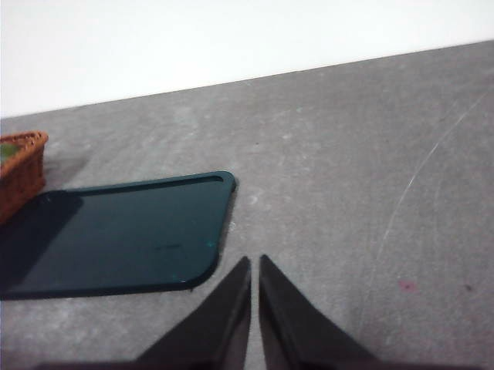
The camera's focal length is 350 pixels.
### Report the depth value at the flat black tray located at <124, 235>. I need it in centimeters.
Roughly 34.6 centimeters.

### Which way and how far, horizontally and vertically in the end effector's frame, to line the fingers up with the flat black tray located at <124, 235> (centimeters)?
12.8 centimeters to the left / 10.1 centimeters down.

